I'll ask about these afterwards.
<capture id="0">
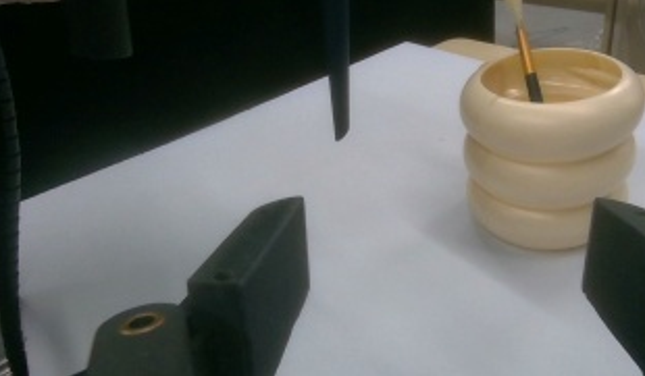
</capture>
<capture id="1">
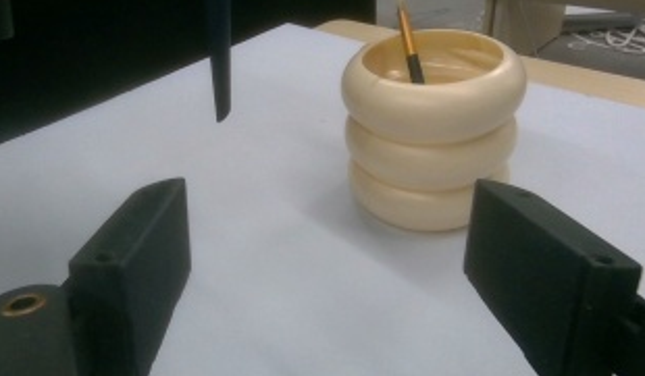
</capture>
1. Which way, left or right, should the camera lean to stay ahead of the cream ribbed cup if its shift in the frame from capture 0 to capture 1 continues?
left
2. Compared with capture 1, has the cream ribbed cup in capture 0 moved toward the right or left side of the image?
right
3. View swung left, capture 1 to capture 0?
yes
